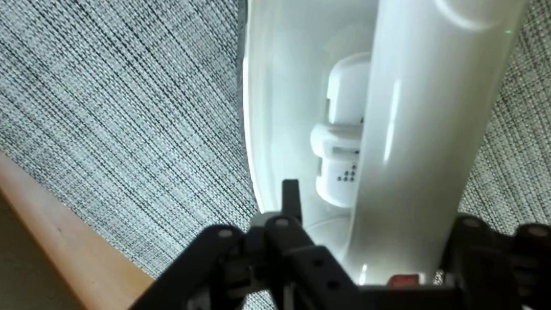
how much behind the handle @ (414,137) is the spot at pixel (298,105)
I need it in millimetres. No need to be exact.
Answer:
The spot at pixel (298,105) sits 104 millimeters further back.
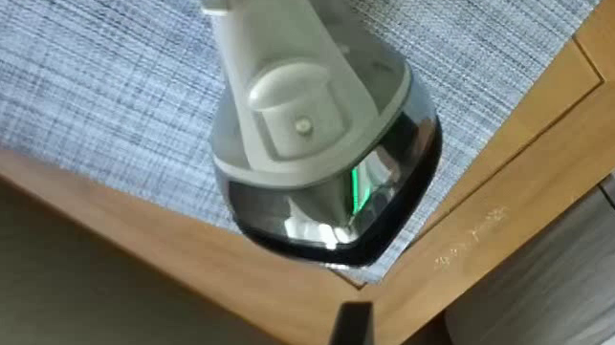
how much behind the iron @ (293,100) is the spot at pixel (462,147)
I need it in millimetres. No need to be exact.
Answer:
The spot at pixel (462,147) sits 266 millimeters further back.
